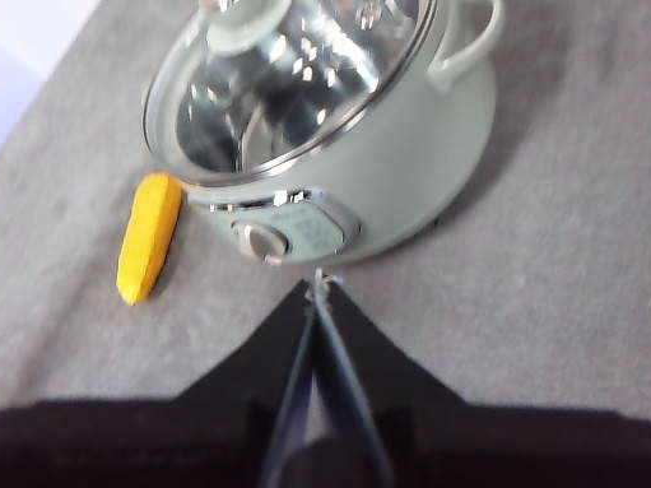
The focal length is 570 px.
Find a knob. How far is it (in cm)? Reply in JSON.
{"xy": [259, 241], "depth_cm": 37.3}
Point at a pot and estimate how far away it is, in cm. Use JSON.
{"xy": [321, 100], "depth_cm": 51.2}
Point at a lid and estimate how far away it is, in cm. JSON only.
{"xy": [300, 33], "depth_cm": 48.4}
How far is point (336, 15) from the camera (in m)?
0.47
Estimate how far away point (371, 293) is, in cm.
41.6
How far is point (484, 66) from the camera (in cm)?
39.6
